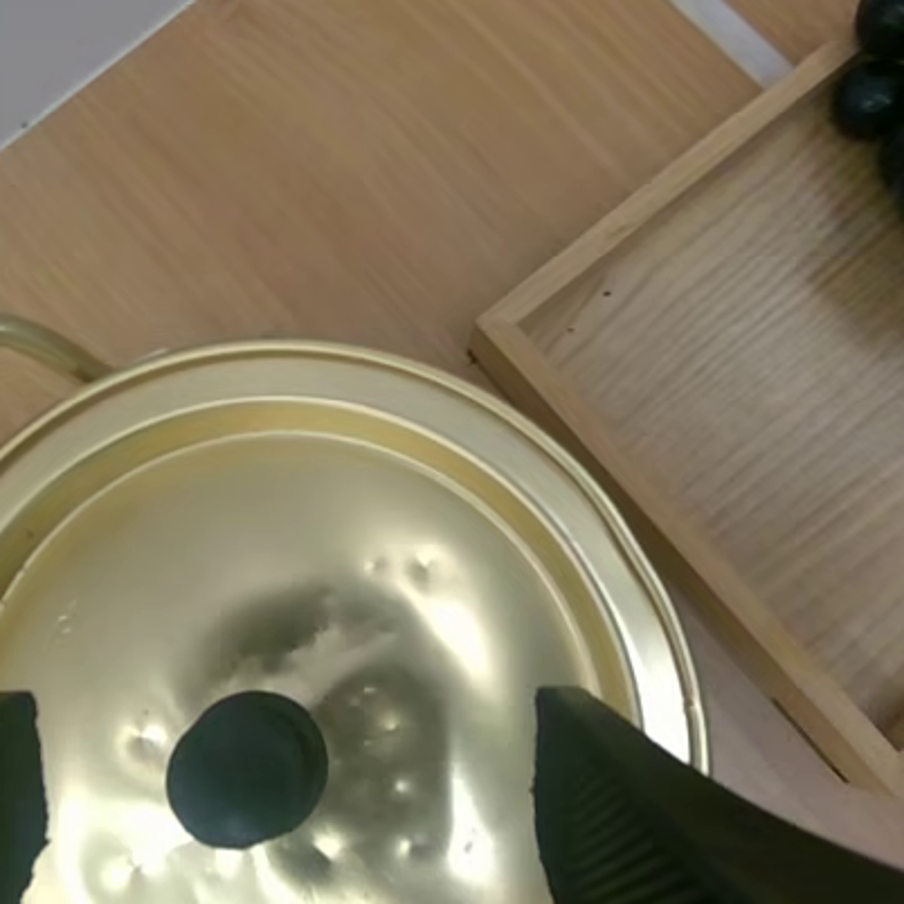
**Ignoring horizontal offset, is the gold pot at (327,525) down or up from the black knob in the frame?**
up

**Is the black knob narrow enough to be grasped by fingers that can open only to 5 cm?**
yep

**To place the black knob at the horizontal centre of the image, should we move it left or right?**
right

